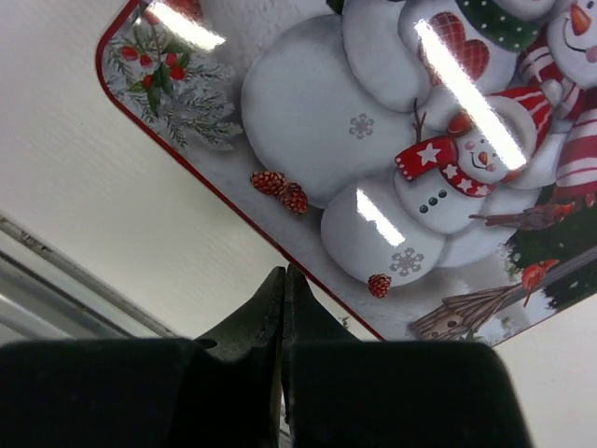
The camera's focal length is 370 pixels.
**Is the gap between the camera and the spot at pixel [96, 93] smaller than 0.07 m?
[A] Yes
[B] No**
[B]

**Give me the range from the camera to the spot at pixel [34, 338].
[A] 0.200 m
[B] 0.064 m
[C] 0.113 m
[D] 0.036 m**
[A]

